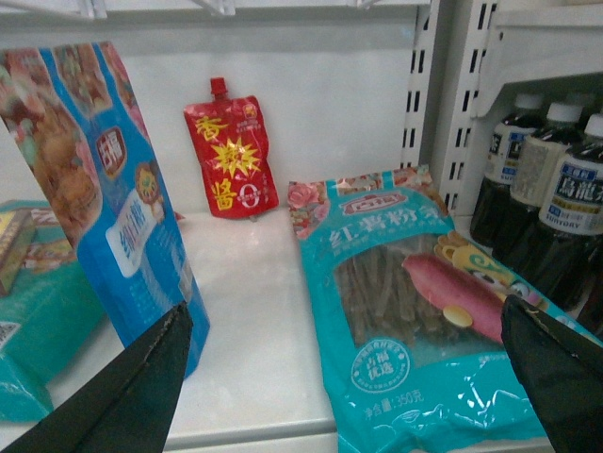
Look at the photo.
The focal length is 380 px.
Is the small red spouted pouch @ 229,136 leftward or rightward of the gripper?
left
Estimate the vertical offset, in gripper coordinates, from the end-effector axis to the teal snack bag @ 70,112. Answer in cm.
up 2.7 centimeters
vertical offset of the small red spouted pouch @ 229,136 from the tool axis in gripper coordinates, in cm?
down 6.5 centimeters
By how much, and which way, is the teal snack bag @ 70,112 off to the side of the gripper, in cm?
left 13.1 centimeters
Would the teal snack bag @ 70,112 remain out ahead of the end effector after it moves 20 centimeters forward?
no
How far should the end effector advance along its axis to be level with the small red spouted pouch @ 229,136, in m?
about 0.403 meters
